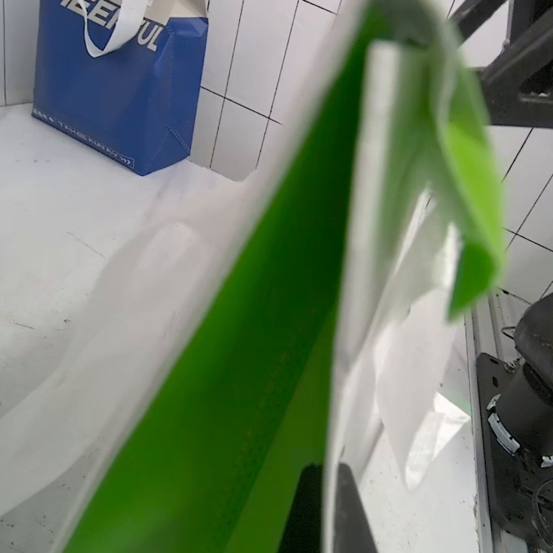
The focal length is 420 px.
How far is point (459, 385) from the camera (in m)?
0.436
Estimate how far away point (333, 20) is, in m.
0.584
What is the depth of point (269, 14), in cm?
60.8
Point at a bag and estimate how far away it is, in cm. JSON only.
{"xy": [124, 30], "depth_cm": 50.2}
